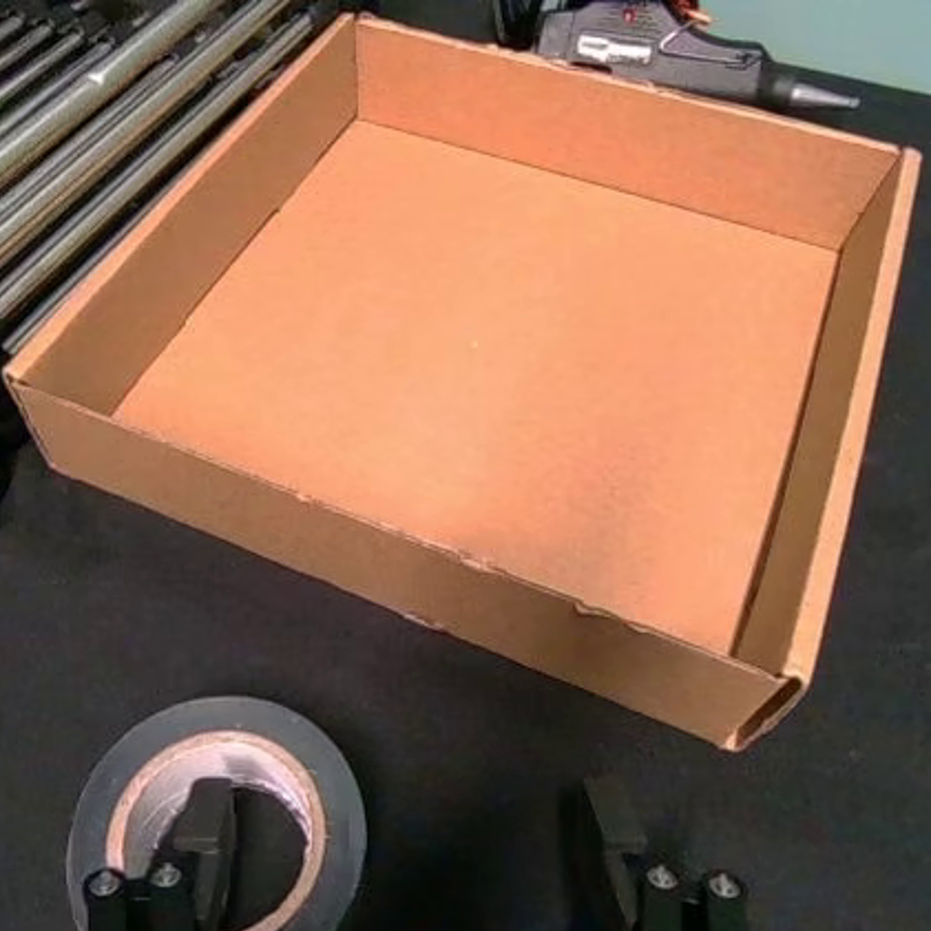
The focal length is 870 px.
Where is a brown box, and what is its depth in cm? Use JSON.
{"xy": [492, 337], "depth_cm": 28.0}
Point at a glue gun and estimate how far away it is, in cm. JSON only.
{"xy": [653, 43], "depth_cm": 33.2}
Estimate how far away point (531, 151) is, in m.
0.326
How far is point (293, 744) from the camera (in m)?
0.193
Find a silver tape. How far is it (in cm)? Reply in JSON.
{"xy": [250, 741], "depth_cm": 19.1}
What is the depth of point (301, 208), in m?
0.316
